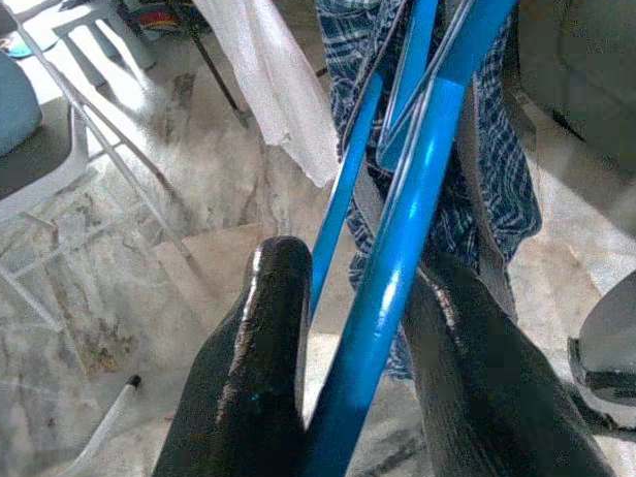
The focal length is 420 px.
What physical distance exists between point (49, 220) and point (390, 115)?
1.57 metres

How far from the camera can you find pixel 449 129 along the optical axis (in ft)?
0.24

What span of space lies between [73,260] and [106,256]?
0.382ft

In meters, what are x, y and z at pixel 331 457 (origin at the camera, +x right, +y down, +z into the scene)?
(0.002, 0.032, 0.061)

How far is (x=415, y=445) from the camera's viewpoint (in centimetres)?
78.0

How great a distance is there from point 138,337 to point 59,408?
236mm

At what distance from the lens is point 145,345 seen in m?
1.04

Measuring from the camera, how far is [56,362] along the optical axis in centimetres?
107.9

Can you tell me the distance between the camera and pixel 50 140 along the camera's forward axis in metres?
0.93

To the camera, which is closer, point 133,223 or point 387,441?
point 387,441

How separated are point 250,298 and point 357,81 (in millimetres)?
127

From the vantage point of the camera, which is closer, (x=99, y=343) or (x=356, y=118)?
(x=356, y=118)

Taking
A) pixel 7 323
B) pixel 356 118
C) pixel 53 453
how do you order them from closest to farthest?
pixel 356 118 < pixel 53 453 < pixel 7 323

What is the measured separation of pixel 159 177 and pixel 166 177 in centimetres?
3.0

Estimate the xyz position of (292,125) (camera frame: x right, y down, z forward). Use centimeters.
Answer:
(-5.6, -25.2, 93.1)

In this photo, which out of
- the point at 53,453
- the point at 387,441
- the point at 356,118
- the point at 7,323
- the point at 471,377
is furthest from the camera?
the point at 7,323

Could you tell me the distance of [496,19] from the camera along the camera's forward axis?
0.232 feet

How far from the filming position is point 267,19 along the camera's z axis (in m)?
0.76

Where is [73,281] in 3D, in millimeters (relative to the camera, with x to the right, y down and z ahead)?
(-706, 124, 1217)

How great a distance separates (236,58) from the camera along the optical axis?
848 millimetres

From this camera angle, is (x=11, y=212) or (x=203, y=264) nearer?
(x=11, y=212)

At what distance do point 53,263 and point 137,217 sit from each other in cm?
29.0

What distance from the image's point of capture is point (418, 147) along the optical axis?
7.2cm
